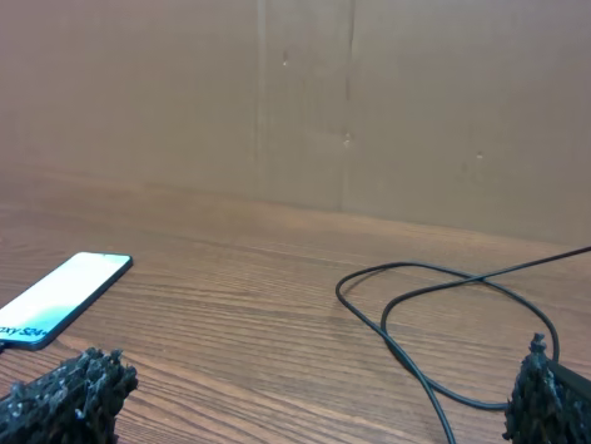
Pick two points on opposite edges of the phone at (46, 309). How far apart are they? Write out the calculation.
Actual span ≈ 15.3 cm
Edge pixels: (2, 342), (122, 255)
Span in pixels = sqrt((122 - 2)^2 + (342 - 255)^2) = 148 px
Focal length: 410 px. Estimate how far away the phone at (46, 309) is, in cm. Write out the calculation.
Depth = focal length * actual span / span in pixels = 410 * 15.3 / 148 = 42.4 cm
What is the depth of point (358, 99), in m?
0.597
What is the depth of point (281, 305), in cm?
43.3
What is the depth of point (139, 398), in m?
0.317
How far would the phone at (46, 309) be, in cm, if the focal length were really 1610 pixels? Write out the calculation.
Depth = focal length * actual span / span in pixels = 1610 * 15.3 / 148 = 166.4 cm
